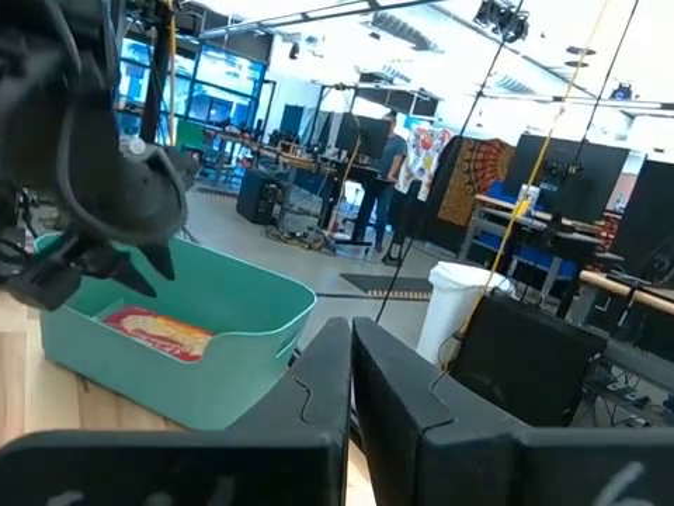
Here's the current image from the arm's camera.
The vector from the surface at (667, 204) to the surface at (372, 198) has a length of 2.47 m.
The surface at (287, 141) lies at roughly 5.07 m from the camera.
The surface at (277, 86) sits 5.17 m from the camera.
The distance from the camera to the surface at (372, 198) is 4.79 m.
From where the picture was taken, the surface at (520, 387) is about 2.23 m away.
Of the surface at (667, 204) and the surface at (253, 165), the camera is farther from the surface at (253, 165).
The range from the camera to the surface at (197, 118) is 5.04 m.
